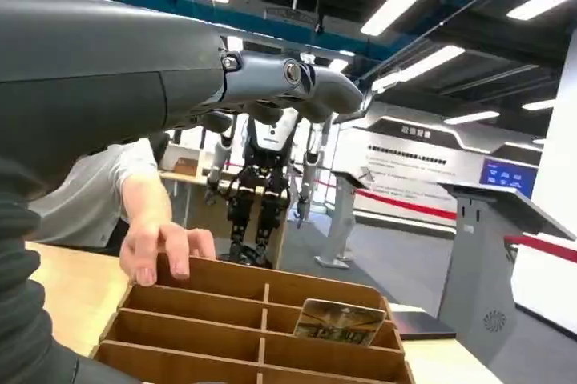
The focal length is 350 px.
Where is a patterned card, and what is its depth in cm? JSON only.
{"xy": [339, 322], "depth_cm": 22.7}
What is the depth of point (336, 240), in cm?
340.5
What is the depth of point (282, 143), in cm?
206.3
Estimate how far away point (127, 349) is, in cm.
19.9
